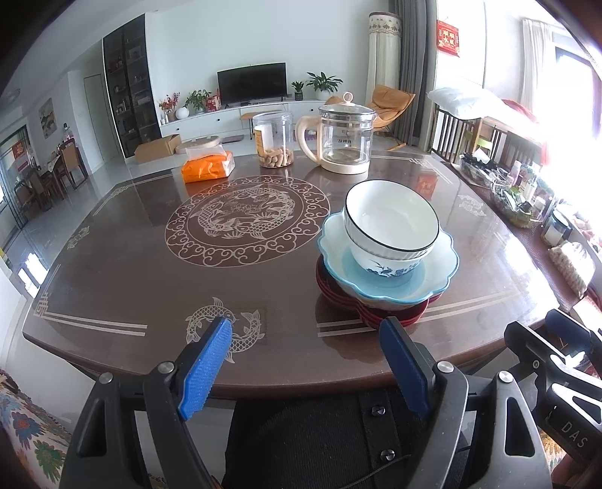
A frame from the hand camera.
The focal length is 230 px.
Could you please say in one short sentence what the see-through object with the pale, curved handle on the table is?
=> It is a glass pitcher or teapot with a lid.
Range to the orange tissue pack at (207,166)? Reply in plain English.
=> The orange tissue pack at (207,166) appears at a camera distance of 57.8 centimeters.
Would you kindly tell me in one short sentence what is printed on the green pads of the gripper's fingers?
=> The gripper's finger pads are actually blue, not green, and no printing is visible on them.
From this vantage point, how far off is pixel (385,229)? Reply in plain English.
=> From the lens, pixel (385,229) is about 26.2 centimeters away.
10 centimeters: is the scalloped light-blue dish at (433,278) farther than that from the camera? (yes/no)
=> Yes.
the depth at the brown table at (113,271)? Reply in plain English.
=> The z-distance from the camera to the brown table at (113,271) is 36.0 centimeters.
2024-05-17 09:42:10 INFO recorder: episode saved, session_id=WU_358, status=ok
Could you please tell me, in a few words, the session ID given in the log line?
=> The session ID is WU_358.
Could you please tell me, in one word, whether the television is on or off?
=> Off
